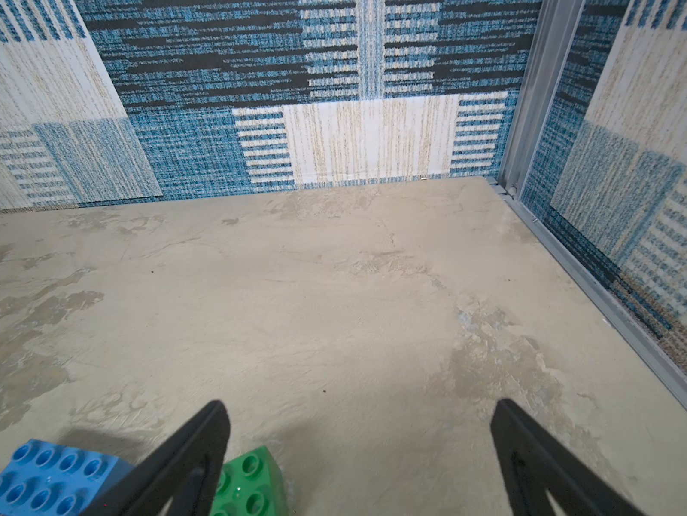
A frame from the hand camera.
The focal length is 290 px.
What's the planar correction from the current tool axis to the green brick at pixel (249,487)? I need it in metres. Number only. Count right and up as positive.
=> [-0.054, -0.069]
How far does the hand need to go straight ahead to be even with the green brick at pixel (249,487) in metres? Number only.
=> 0.016
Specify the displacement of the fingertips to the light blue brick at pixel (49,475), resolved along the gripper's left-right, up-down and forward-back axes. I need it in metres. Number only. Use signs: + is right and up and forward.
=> [-0.176, -0.089, +0.030]
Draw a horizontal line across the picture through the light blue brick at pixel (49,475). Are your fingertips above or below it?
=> above
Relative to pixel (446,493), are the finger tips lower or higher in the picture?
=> higher
